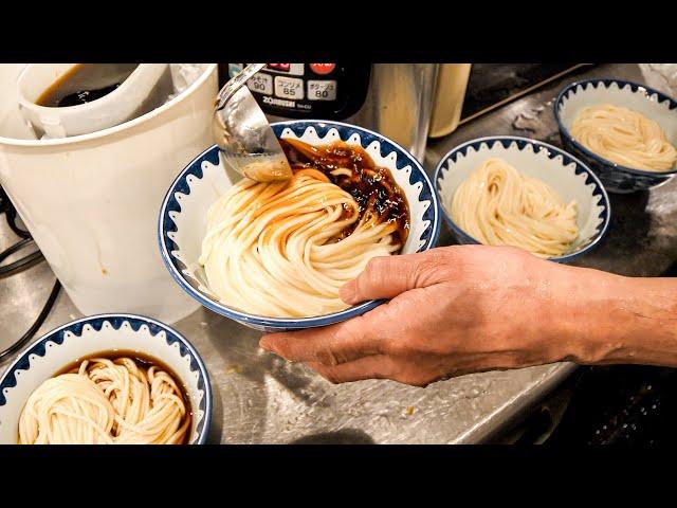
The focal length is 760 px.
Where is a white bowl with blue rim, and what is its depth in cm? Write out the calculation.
Pixel: (219, 179)
Edges: (160, 245), (428, 179)
Span in the image = √((428 − 160)² + (245 − 179)²) = 276 px
True span ≈ 15.9 cm
Depth = focal length × true span / span in the image = 760 × 15.9 / 276 = 43.8 cm
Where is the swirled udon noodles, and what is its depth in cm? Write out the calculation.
Pixel: (290, 245)
Edges: (199, 259), (396, 228)
Span in the image = √((396 − 199)² + (259 − 228)²) = 199 px
True span ≈ 11.6 cm
Depth = focal length × true span / span in the image = 760 × 11.6 / 199 = 44.3 cm
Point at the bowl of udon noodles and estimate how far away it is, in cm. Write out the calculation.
Pixel: (295, 224)
Edges: (166, 265), (431, 184)
Span in the image = √((431 − 166)² + (265 − 184)²) = 277 px
True span ≈ 16.1 cm
Depth = focal length × true span / span in the image = 760 × 16.1 / 277 = 44.2 cm
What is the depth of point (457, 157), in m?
0.589
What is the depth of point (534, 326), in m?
0.403
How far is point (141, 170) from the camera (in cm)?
42.2
